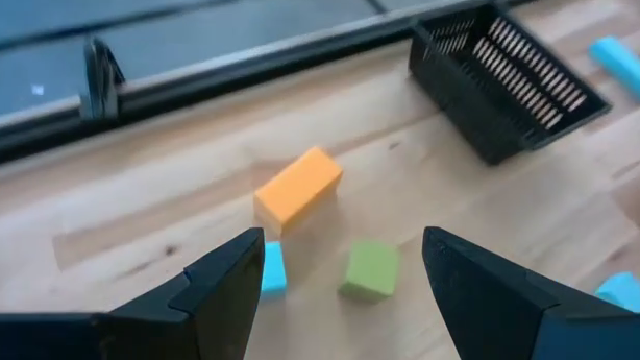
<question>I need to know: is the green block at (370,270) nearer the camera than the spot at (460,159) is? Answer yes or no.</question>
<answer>Yes.</answer>
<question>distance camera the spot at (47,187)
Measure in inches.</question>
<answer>9.3</answer>
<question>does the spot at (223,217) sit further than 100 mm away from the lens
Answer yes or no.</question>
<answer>Yes.</answer>
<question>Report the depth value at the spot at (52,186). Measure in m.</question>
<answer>0.237</answer>
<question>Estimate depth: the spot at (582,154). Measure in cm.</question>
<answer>32.7</answer>
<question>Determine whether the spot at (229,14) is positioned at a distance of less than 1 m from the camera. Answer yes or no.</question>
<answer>No.</answer>
